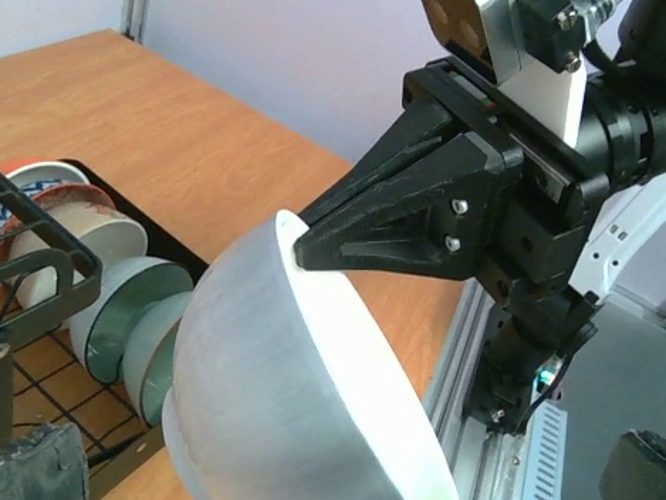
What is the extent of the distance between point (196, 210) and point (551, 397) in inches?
18.74

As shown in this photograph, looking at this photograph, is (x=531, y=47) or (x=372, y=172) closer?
(x=531, y=47)

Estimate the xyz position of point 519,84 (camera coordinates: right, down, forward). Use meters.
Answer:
(0.071, -0.063, 0.211)

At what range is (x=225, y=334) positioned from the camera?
14.2cm

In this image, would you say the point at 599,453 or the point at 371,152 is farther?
the point at 599,453

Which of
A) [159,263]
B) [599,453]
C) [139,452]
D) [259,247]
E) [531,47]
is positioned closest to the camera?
[259,247]

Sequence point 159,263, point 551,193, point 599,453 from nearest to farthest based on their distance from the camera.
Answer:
point 551,193 < point 159,263 < point 599,453

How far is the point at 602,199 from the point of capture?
0.643 feet

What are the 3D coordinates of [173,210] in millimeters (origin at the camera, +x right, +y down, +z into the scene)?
(-188, -46, 661)

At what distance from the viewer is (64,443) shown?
88 mm

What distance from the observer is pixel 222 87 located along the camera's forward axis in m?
0.966

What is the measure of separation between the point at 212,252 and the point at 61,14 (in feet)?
1.543

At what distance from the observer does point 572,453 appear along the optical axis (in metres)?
0.592

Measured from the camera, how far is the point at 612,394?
68.6 cm

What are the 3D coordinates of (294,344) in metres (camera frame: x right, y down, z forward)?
(-0.009, 0.022, 0.131)

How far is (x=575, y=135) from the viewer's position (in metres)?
0.208

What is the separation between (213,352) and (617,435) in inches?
25.21

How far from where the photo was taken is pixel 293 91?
3.000 feet

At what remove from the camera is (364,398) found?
9.04 inches

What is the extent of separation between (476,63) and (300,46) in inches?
28.76

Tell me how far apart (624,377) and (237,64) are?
75.2 centimetres

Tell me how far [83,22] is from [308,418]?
918 mm

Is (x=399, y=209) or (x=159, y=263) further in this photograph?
(x=159, y=263)
